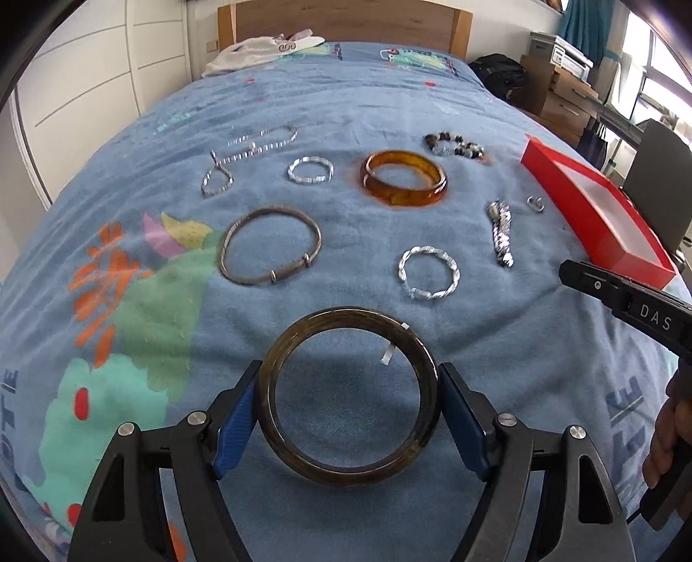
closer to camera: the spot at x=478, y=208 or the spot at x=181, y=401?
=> spot at x=181, y=401
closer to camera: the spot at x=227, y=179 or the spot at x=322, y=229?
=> spot at x=322, y=229
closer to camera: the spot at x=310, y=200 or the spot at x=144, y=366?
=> spot at x=144, y=366
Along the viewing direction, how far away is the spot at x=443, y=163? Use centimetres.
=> 23.5
